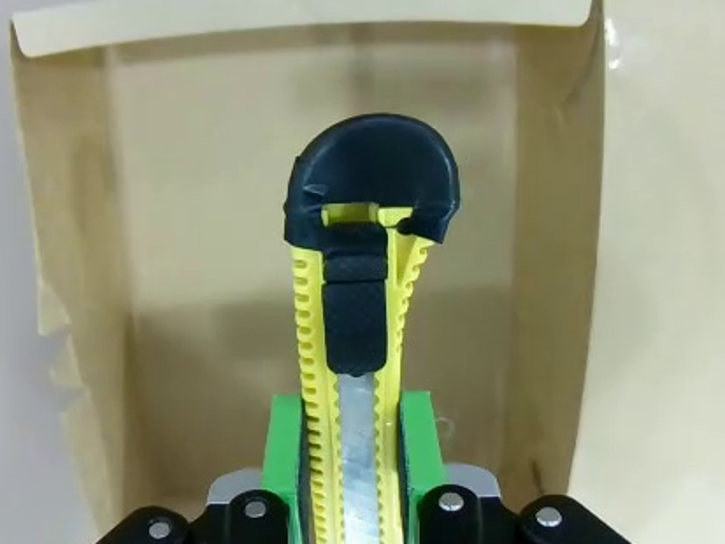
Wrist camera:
The camera depth at the point at [673, 153] is 7 inches.
The camera depth at the point at [330, 350] is 5 inches.
The camera depth at the point at [724, 348] is 8 inches.
The camera depth at the point at [516, 355] is 11 inches.
The camera depth at the point at [701, 128] is 7 inches.
The camera depth at the point at [106, 23] is 7 inches.
The real-world distance between the point at [14, 167] and the point at [330, 350] is approximately 8 inches.
